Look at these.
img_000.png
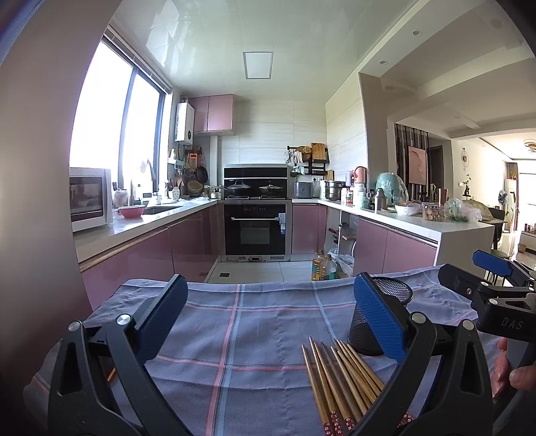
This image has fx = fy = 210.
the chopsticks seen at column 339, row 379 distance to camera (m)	0.19
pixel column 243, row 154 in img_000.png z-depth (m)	2.93
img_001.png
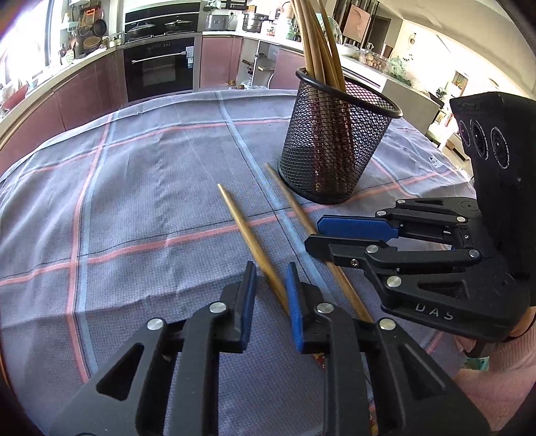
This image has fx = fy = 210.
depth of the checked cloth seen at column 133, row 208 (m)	0.14
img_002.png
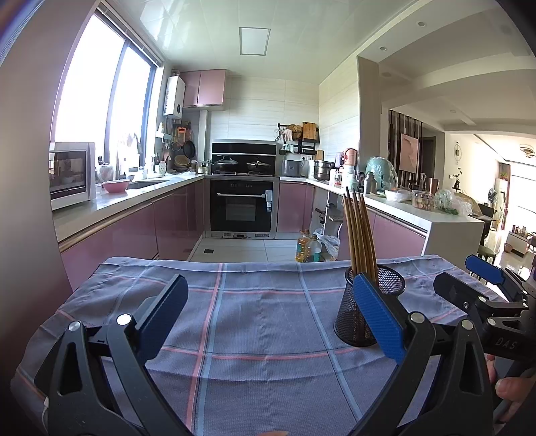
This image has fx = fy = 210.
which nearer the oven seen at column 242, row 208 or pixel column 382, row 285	pixel column 382, row 285
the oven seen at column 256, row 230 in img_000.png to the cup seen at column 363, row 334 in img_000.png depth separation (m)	2.30
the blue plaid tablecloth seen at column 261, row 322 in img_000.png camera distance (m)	0.33
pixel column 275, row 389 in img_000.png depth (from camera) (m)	0.18
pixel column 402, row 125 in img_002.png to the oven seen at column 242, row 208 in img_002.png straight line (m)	3.31
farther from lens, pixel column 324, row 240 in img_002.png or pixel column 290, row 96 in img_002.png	pixel column 290, row 96 in img_002.png
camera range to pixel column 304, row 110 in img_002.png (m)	2.79
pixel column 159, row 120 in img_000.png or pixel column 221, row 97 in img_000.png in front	pixel column 159, row 120 in img_000.png
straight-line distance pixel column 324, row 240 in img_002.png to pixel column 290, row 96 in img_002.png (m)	2.22
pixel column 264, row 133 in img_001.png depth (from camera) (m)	0.23
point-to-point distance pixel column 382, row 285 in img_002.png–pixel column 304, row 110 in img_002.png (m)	3.06
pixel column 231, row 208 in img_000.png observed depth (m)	2.48
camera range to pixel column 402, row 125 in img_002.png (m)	3.04
